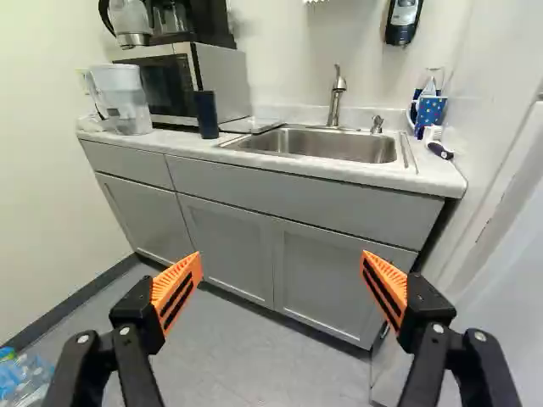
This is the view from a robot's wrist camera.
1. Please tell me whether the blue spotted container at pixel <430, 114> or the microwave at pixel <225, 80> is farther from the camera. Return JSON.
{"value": "microwave"}
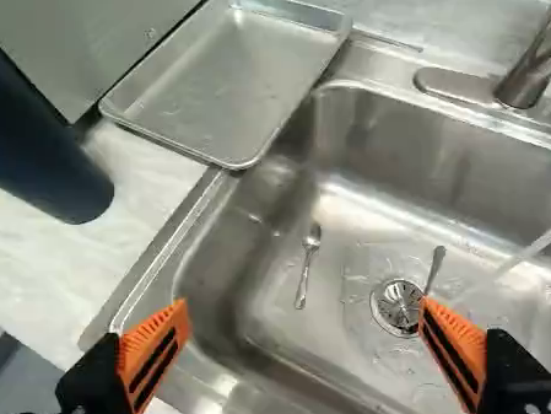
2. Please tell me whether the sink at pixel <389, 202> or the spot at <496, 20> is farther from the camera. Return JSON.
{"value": "sink at pixel <389, 202>"}
